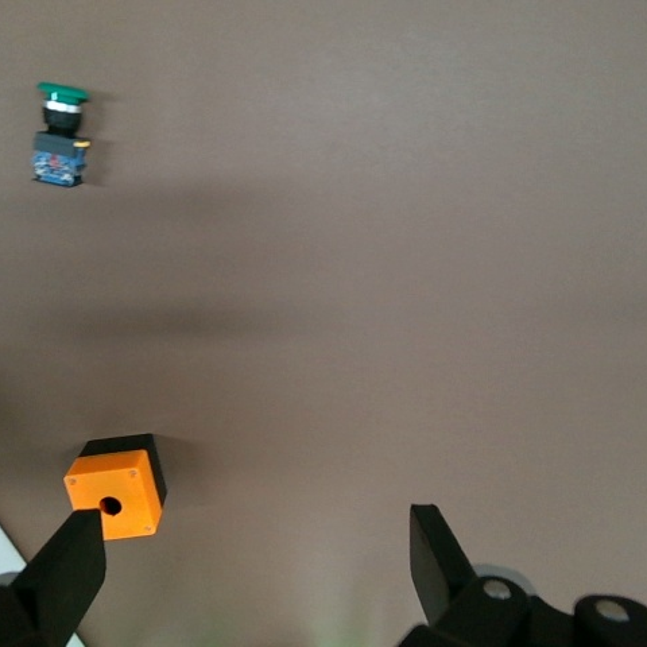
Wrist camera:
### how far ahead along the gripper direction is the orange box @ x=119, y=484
Roughly 31.7 cm.

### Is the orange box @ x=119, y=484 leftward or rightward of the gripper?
Left.

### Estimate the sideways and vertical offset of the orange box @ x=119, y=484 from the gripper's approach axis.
Left by 14.9 cm, down by 12.8 cm.

